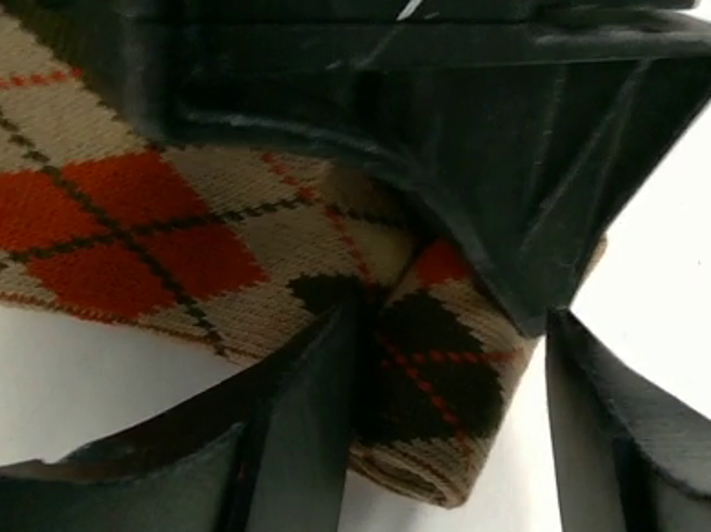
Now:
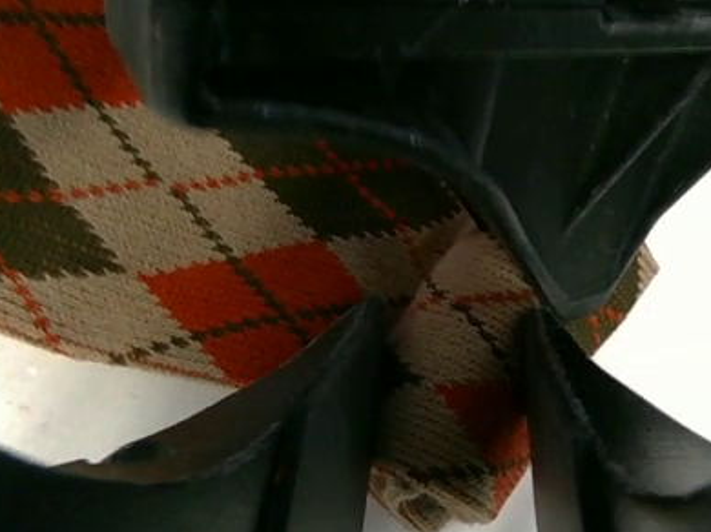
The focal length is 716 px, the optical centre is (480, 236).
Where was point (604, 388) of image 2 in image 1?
on the gripper
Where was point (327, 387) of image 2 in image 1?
on the gripper
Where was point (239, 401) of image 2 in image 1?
on the gripper
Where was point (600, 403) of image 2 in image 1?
on the gripper
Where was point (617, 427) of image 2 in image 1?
on the gripper
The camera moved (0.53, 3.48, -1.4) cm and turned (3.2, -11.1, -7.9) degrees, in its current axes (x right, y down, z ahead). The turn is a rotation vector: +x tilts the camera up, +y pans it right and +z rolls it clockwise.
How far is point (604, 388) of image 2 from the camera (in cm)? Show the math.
In image 1: it moves with the camera, so can't triangulate
Depth ≈ 9.8 cm
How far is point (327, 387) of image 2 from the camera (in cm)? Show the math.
In image 1: it moves with the camera, so can't triangulate
Depth ≈ 9.8 cm
